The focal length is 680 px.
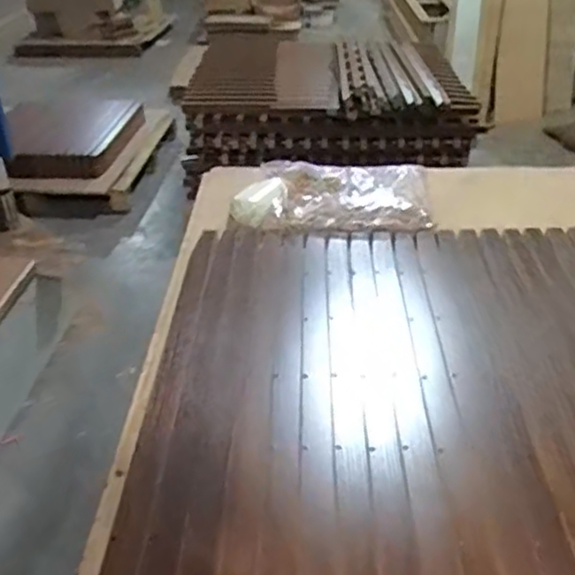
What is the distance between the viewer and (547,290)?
1078 millimetres

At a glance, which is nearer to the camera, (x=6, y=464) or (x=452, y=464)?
(x=452, y=464)

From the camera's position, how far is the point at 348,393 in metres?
0.89

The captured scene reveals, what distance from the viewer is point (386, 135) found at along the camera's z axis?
102.78 inches

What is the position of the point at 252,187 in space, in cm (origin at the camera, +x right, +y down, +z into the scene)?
(-6.9, -19.6, 132.4)

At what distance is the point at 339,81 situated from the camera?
2.55 m

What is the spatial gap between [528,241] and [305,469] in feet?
2.16

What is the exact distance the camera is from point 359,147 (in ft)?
8.69

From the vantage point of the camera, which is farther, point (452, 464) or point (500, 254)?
point (500, 254)

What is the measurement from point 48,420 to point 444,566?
1.65 m

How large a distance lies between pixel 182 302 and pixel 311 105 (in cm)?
166.2

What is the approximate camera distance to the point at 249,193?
1.31 meters

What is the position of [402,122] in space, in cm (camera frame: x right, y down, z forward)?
(44.5, -63.6, 259.6)

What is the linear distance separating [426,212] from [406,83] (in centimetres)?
156.0

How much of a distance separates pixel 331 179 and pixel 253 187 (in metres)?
0.16

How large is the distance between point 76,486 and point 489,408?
1375 mm

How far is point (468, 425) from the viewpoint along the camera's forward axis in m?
0.83

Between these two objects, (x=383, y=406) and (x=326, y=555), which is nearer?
(x=326, y=555)

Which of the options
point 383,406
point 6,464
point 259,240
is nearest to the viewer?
point 383,406

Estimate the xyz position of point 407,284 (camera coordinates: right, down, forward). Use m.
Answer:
(0.195, -0.005, 1.101)

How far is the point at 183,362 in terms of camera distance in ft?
3.06

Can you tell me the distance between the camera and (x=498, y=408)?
2.818ft

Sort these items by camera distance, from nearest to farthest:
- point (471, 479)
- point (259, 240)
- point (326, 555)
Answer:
point (326, 555) → point (471, 479) → point (259, 240)
